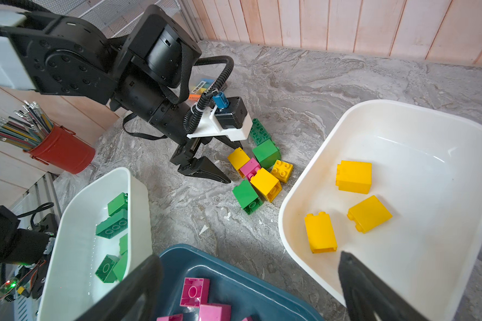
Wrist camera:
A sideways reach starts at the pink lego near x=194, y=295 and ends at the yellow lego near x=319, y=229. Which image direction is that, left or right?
right
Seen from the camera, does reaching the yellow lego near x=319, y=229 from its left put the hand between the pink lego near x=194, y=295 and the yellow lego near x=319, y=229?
yes
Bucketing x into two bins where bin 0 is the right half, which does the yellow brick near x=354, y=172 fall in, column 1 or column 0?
column 0
